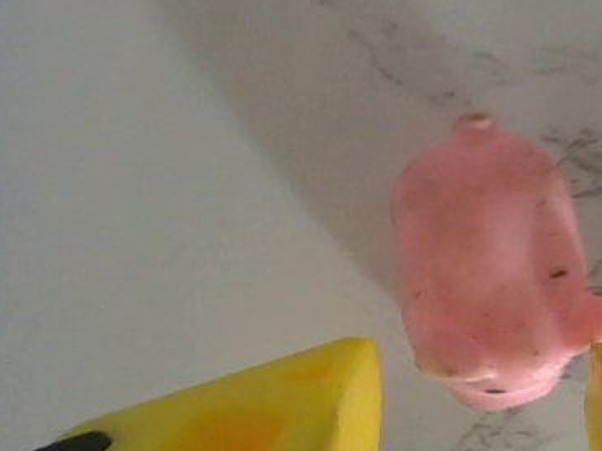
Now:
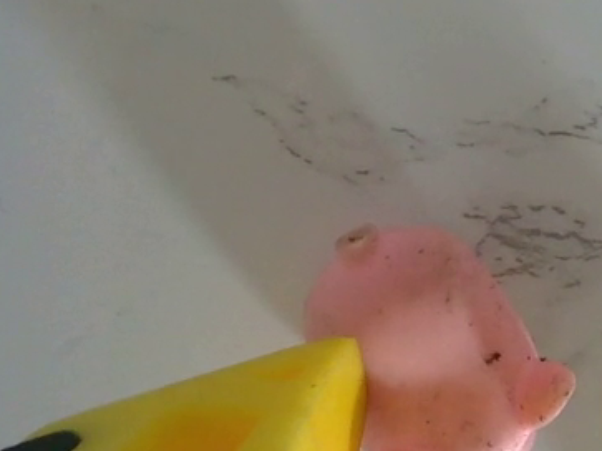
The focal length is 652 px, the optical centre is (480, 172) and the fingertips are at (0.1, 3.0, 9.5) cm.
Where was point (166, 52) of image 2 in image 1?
out of view
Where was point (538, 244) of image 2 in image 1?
out of view
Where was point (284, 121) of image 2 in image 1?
[376, 43]
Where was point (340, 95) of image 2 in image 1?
[428, 20]
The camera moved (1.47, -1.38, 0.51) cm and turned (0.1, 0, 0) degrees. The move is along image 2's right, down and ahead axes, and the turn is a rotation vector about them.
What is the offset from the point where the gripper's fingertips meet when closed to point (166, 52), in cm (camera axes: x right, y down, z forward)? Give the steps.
In image 1: out of view, so can't triangulate
Depth ≈ 10.4 cm
Right of the camera = (x - centre x) · depth / focal length = (166 - 480) · 10.4 / 652 = -5.0 cm
Down from the camera = (y - centre y) · depth / focal length = (52 - 172) · 10.4 / 652 = -1.9 cm
From the fingertips = (right, down, depth) - fingertips = (-5.0, -1.9, 10.4) - (0.1, 3.0, 9.5) = (-5.1, -4.9, 0.9) cm
Would closing now pinch that exact spot? no
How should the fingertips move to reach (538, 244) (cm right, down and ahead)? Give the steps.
In image 1: out of view, so can't triangulate
Depth ≈ 12.1 cm
Right of the camera = (x - centre x) · depth / focal length = (538 - 480) · 12.1 / 652 = 1.1 cm
Down from the camera = (y - centre y) · depth / focal length = (244 - 172) · 12.1 / 652 = 1.3 cm
From the fingertips = (right, down, depth) - fingertips = (1.1, 1.3, 12.1) - (0.1, 3.0, 9.5) = (1.0, -1.7, 2.6) cm
Would closing now pinch that exact spot? no
